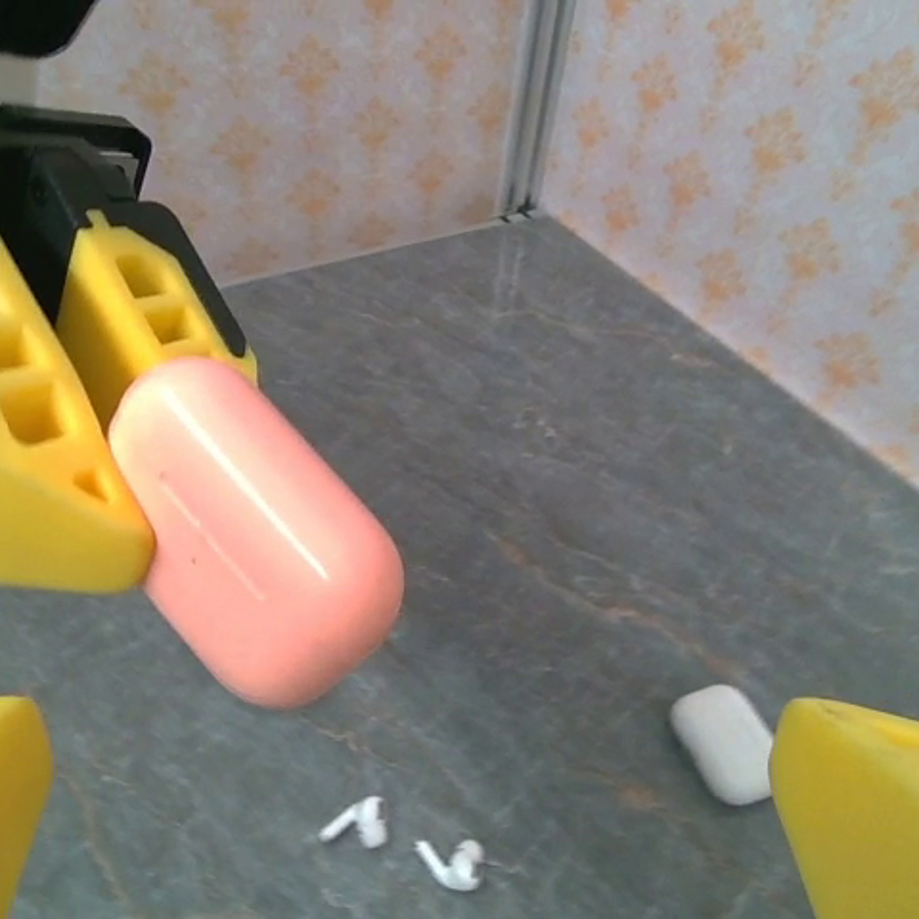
* **the white case seen at x=724, y=745 lateral displacement from the fingertips:** Right 16 cm
* **the white case seen at x=724, y=745 vertical displacement from end effector boresight, wrist camera:** Down 23 cm
* **distance from fingertips to the pink case seen at x=259, y=537:** 4 cm
